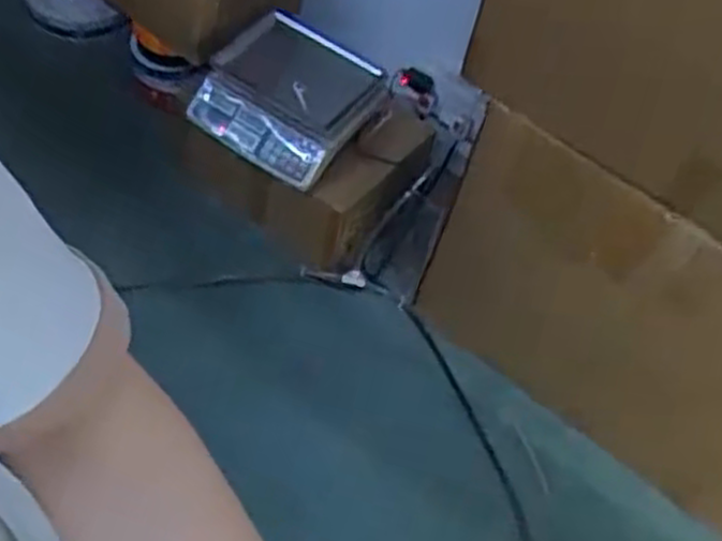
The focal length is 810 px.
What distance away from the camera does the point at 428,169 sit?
145.9 cm

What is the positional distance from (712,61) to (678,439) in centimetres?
63.8

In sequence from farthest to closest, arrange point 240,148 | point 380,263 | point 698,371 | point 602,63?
point 380,263 → point 240,148 → point 698,371 → point 602,63

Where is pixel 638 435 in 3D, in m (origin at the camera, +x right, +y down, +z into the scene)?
(0.444, 0.271, 1.374)

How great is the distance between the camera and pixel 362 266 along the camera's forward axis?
4.996 ft

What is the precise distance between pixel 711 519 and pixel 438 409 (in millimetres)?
463

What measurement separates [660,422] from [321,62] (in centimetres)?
82.5

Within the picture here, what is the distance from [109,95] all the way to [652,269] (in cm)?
118.4

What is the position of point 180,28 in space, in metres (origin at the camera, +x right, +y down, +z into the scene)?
(-0.341, -0.454, 1.504)

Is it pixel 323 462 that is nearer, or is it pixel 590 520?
pixel 590 520

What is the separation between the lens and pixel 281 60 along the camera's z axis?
1.489 m

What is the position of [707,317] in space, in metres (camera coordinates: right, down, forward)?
(0.451, 0.065, 1.138)

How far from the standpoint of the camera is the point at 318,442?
1.555 metres

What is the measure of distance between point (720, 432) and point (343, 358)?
24.97 inches

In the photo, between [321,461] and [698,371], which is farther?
[321,461]

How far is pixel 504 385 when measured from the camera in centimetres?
145.7

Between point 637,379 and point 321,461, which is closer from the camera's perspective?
point 637,379

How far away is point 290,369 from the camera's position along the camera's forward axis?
5.202 ft

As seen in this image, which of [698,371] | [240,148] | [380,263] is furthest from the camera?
[380,263]

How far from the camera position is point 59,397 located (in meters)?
0.311

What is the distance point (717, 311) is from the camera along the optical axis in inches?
44.12

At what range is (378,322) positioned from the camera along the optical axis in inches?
59.92

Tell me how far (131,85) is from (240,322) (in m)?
0.571
